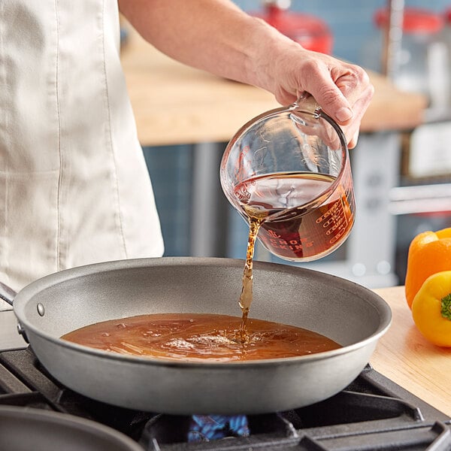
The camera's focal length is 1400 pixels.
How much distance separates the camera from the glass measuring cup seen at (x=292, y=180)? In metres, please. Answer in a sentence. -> The estimated depth of the glass measuring cup seen at (x=292, y=180) from the camera is 1.00 m.
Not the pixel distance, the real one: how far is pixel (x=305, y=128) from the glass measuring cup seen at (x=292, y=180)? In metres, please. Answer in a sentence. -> The distance of pixel (x=305, y=128) from the glass measuring cup seen at (x=292, y=180) is about 0.04 m.
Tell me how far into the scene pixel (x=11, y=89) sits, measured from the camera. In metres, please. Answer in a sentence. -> The range from the camera to pixel (x=11, y=89) is 1.11 m.
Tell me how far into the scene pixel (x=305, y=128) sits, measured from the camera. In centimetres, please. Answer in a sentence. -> The z-distance from the camera to pixel (x=305, y=128) is 101 cm.
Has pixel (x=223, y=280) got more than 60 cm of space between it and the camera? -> Yes.
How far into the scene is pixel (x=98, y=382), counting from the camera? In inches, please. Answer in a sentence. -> The camera is separated from pixel (x=98, y=382) by 32 in.
